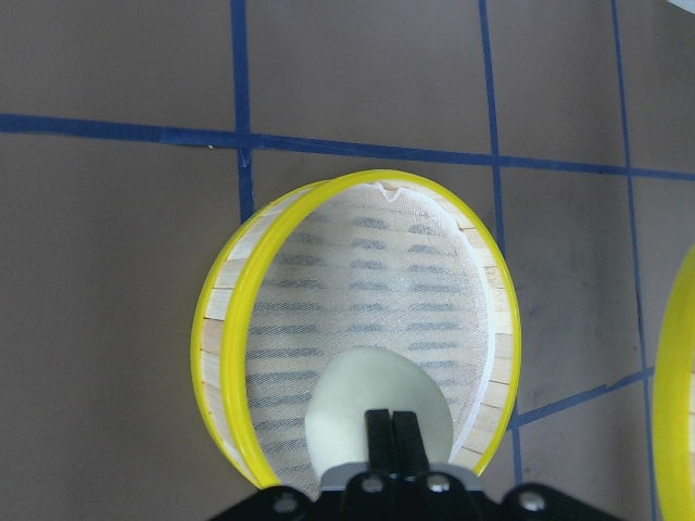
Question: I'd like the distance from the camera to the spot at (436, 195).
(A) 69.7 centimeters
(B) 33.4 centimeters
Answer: B

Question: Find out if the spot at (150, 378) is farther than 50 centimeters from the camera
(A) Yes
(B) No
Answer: B

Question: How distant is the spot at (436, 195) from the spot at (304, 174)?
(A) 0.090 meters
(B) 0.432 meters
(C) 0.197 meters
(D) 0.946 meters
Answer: A

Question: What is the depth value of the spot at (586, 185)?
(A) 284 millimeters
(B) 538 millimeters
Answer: B

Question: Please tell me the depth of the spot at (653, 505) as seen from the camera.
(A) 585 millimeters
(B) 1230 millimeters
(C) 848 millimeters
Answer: A

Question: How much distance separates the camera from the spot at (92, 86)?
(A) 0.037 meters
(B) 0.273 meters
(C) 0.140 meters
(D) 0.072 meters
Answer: B

